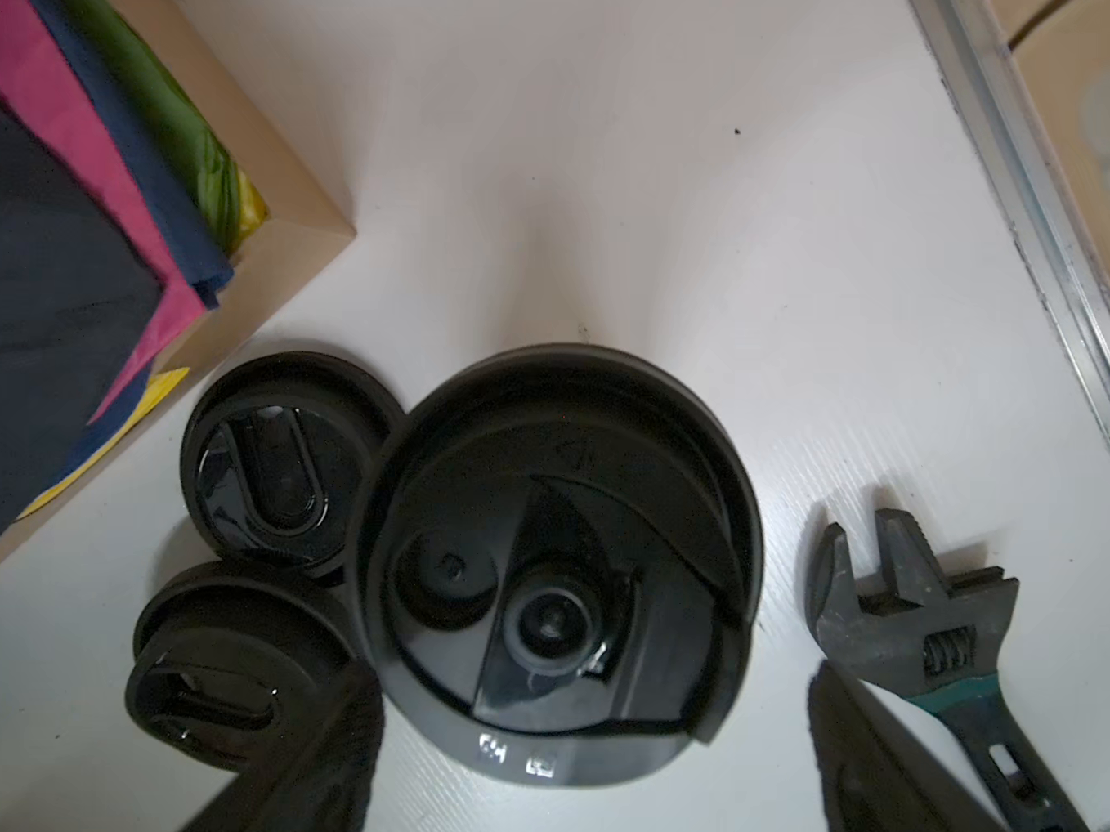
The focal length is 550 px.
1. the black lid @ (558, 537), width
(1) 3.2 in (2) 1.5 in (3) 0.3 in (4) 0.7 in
1
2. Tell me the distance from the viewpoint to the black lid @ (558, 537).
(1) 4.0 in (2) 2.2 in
1
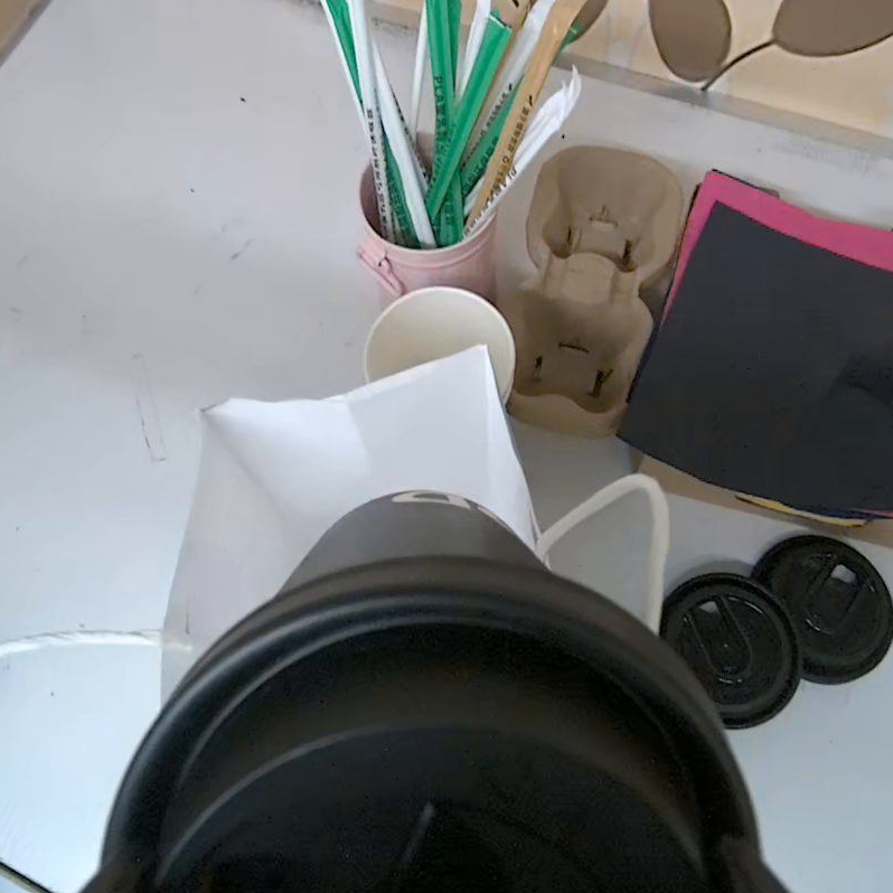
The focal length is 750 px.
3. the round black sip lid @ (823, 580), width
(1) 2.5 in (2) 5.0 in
1
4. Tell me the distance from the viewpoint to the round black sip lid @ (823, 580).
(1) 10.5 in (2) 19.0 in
2
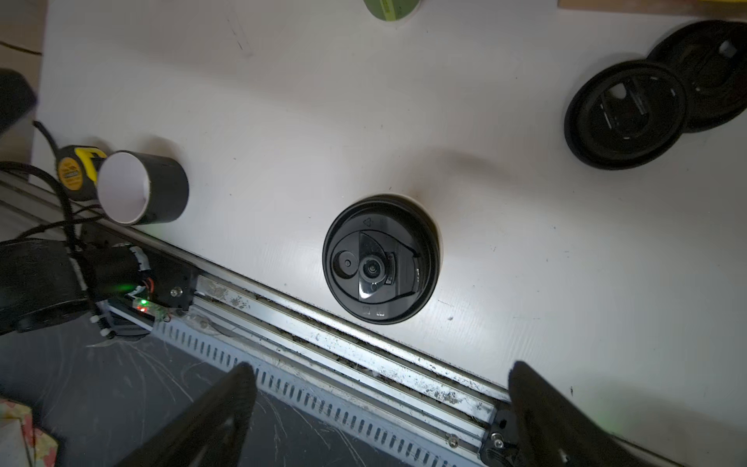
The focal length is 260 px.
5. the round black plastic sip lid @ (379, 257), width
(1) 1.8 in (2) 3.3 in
2
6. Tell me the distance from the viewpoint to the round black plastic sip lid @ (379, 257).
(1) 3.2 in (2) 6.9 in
2
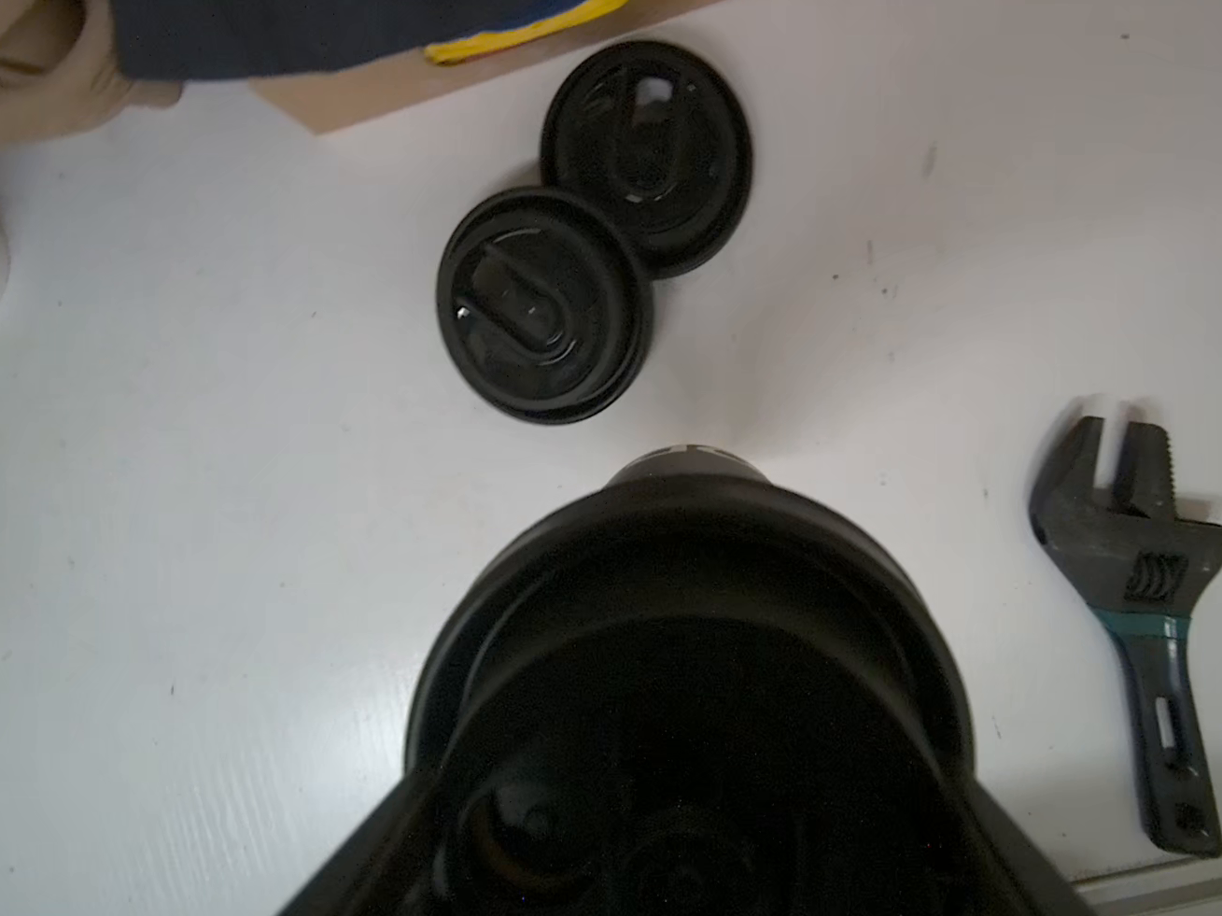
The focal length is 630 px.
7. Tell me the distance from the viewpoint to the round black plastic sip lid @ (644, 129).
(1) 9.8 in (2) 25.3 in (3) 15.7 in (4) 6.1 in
1
